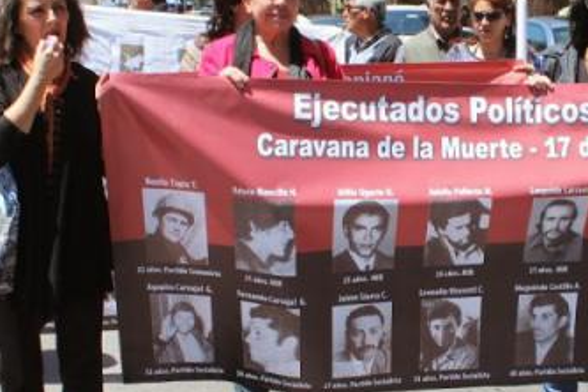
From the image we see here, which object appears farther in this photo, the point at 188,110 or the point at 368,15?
the point at 368,15

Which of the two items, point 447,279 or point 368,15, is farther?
point 368,15

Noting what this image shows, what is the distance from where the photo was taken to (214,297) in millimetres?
4699

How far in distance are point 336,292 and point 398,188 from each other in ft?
1.44

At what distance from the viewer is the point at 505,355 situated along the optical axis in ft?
15.4

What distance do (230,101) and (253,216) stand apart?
0.42 m

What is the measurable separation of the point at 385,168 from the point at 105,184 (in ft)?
3.36

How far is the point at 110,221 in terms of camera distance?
182 inches

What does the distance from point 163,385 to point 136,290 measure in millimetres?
1810

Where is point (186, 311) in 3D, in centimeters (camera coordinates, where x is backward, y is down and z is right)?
(-472, 42, -39)

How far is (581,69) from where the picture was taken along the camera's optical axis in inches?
192

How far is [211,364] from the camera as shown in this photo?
15.6 ft

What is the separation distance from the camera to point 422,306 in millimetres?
4678

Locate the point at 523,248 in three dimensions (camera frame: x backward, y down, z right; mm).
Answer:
(-4650, 193, 844)

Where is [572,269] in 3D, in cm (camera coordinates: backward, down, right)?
(-466, 27, 103)

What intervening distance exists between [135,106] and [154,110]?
68 millimetres

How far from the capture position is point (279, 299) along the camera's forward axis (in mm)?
4654

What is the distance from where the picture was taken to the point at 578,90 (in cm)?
464

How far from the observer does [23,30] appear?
4.40 metres

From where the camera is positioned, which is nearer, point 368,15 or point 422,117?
point 422,117

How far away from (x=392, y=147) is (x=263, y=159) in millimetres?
468
